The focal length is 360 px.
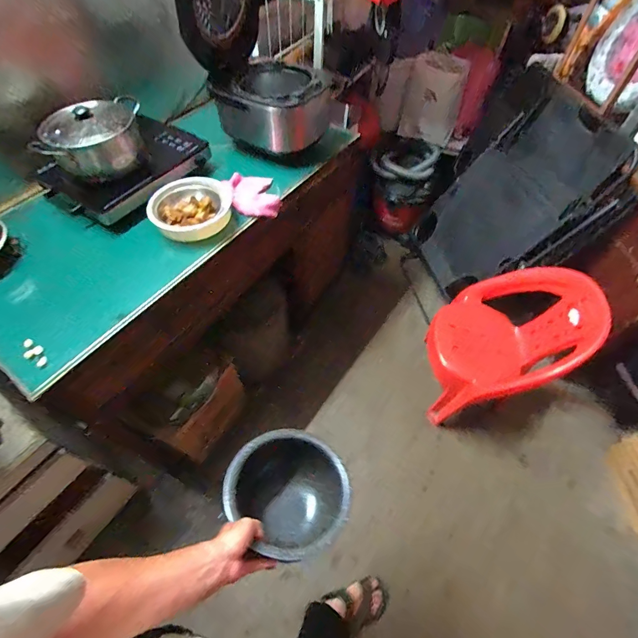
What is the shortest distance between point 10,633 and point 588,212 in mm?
1690

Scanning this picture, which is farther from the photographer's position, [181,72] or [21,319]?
[181,72]

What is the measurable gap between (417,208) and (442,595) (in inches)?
69.54

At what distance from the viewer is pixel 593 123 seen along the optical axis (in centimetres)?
127.2

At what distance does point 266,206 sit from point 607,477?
5.450ft

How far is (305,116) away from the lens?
106.4 cm

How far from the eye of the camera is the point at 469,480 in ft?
4.578

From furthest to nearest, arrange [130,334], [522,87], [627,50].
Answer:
[522,87]
[627,50]
[130,334]

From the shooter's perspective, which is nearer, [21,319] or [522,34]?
[21,319]

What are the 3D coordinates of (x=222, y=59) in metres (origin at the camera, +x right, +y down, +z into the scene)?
(-0.305, -0.820, 1.133)

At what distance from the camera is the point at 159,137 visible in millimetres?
1006

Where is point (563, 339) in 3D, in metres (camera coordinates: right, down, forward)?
(0.827, 0.069, 1.212)

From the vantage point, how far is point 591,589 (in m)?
1.377

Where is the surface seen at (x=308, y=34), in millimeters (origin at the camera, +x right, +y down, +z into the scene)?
(-40, -1066, 1340)

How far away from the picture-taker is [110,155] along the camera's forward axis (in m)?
0.894

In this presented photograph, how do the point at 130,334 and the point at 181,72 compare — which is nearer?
the point at 130,334

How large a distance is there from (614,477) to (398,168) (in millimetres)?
1747

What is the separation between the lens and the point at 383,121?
1932 mm

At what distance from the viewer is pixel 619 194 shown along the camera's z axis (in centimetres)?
123.1

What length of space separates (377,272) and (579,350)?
47.28 inches

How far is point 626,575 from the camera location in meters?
1.342

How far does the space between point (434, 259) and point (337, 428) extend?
0.993m

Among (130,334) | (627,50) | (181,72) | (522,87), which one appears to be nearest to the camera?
(130,334)
